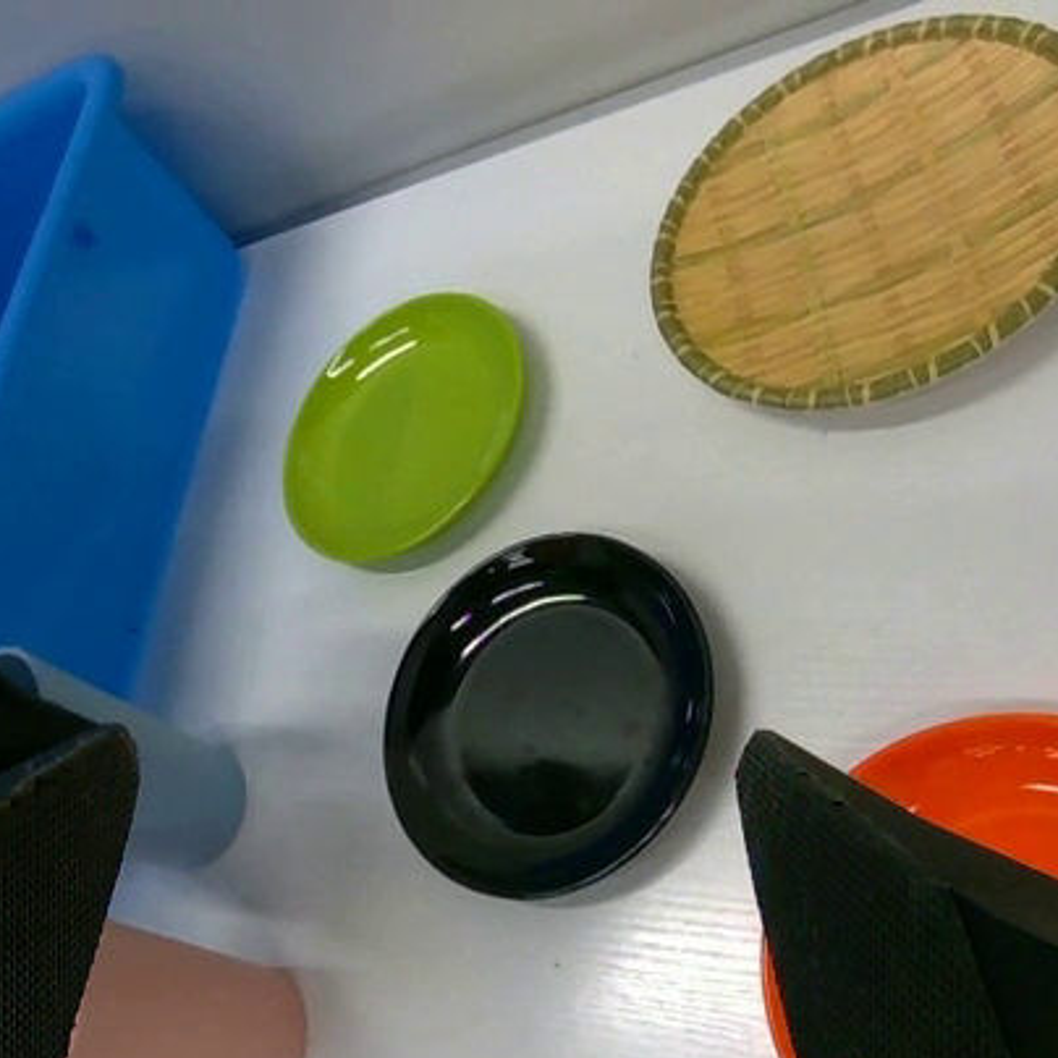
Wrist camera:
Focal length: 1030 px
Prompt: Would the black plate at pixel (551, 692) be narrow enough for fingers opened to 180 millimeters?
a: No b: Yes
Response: b

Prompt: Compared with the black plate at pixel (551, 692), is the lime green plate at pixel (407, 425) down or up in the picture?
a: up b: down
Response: a

